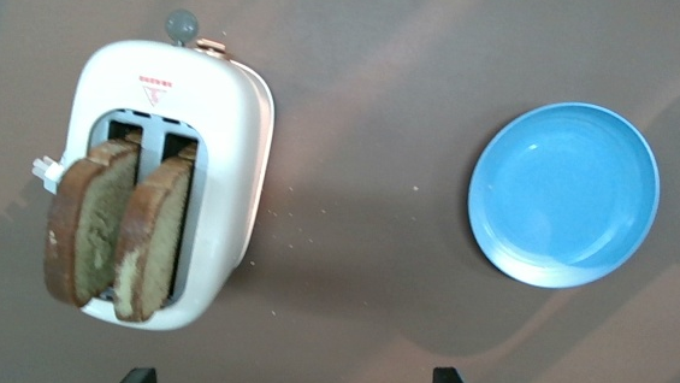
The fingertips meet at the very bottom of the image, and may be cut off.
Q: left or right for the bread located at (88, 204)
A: Left
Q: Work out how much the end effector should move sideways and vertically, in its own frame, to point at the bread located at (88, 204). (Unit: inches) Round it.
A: Left by 5in and up by 2in
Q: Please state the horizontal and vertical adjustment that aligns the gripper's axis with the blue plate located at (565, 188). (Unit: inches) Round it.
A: Right by 11in and up by 2in
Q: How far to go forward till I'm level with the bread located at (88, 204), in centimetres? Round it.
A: 13cm
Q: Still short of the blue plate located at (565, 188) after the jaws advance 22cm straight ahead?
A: Yes
